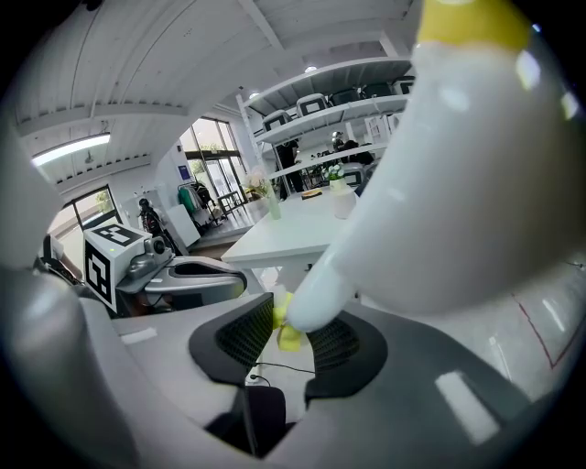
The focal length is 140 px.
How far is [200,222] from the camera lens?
138.56 inches

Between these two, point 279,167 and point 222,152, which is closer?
point 279,167

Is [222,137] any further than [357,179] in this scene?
Yes

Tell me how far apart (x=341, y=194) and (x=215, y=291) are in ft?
1.467

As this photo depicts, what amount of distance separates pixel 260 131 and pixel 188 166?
13.339 feet

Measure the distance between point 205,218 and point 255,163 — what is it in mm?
4085

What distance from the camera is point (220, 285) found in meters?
0.127

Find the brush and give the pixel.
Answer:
(430, 184)

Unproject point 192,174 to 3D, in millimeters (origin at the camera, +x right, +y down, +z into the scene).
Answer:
(-3192, -1779, 3615)

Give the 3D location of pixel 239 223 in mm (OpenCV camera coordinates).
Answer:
(-1331, -183, 3260)

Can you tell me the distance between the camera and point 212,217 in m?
3.845

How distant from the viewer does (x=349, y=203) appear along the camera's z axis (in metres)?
0.447

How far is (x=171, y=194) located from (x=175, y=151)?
56.35 inches

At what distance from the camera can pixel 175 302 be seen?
0.107 metres

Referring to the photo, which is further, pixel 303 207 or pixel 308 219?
pixel 303 207

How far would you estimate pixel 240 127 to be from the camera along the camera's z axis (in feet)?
18.466

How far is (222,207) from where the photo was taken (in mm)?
4439

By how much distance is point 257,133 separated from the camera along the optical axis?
5863 mm
